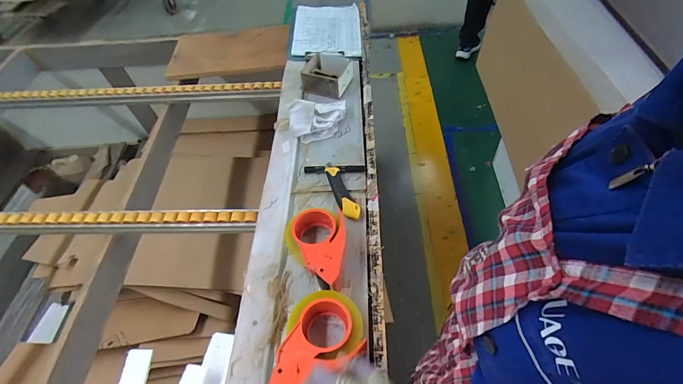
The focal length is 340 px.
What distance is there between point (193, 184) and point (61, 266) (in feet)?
2.028

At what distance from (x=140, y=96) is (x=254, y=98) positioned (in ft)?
1.220

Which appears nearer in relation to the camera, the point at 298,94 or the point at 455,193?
the point at 298,94

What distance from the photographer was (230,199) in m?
1.380

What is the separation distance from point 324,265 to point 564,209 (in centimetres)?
38.7

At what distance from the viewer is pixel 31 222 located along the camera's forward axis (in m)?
0.793

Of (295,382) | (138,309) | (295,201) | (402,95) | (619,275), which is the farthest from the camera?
(402,95)

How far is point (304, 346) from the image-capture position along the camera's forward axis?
0.492 meters

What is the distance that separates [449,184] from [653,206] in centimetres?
161.8

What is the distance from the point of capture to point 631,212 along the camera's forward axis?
0.193 metres

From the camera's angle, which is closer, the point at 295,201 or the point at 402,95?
the point at 295,201

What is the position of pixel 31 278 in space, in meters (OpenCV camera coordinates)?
(-1.206, 0.337, 1.336)

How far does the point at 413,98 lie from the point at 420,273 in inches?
46.58

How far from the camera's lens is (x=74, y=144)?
1.913m

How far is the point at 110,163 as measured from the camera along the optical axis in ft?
6.528

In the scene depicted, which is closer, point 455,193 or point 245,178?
point 245,178

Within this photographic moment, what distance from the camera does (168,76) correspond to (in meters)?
1.249

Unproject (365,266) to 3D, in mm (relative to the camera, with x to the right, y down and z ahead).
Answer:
(44, 137, 629)

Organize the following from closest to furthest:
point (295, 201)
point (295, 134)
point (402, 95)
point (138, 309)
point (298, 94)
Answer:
point (295, 201)
point (295, 134)
point (298, 94)
point (138, 309)
point (402, 95)

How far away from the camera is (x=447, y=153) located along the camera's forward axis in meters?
1.874

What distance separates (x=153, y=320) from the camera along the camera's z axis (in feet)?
3.510

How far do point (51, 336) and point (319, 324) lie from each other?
1.200 metres

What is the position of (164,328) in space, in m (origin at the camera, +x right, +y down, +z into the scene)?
(-0.542, 0.418, 1.048)
